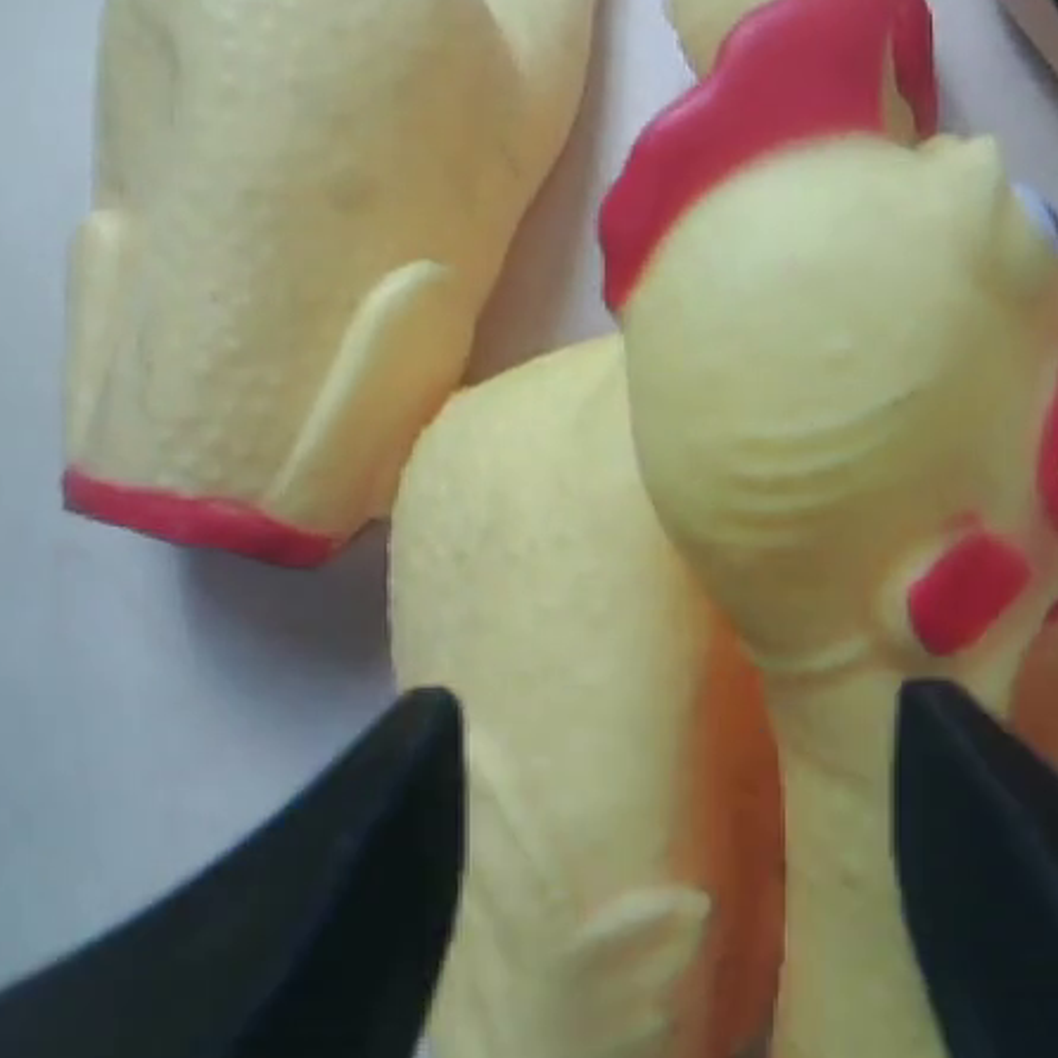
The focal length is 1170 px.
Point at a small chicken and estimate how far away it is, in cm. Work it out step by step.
Pixel: (338, 119)
Opposite edges: (95, 200), (501, 258)
Size in the image = sqrt((501 - 95)^2 + (258 - 200)^2) = 410 px
True size: about 7.3 cm
Depth = focal length * true size / size in the image = 1170 * 7.3 / 410 = 20.8 cm
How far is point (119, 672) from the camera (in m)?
0.25
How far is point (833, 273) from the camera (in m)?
0.12
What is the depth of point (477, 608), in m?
0.16
